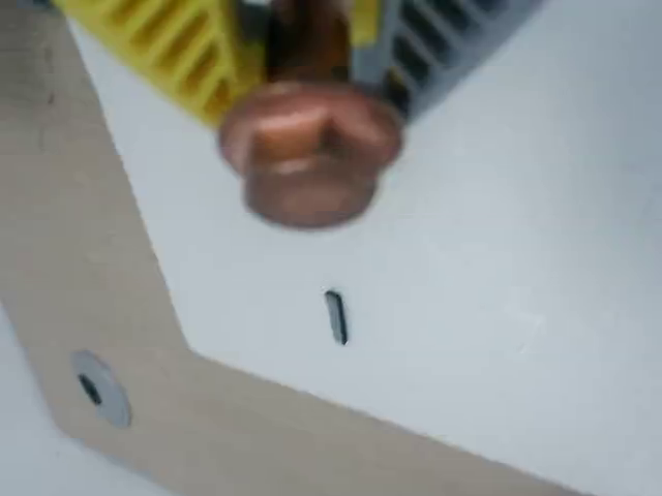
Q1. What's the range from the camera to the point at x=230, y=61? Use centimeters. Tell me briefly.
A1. The estimated depth of the point at x=230, y=61 from the camera is 9.4 cm.

